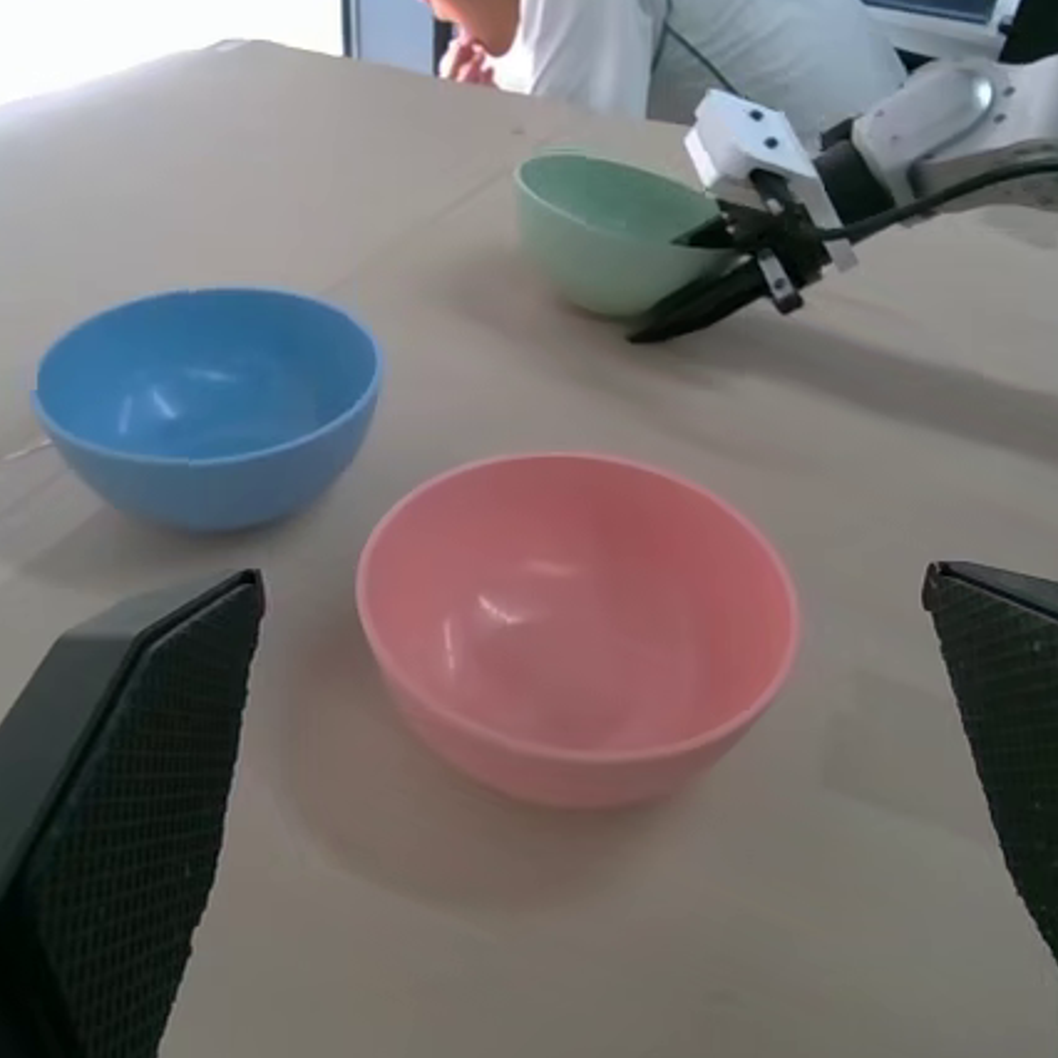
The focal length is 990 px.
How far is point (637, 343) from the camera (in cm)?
50.8
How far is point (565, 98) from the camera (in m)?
0.948
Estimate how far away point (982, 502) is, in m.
0.422
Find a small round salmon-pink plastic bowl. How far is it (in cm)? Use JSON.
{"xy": [582, 627], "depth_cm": 34.4}
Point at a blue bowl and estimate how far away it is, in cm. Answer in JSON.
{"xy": [204, 408], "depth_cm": 42.1}
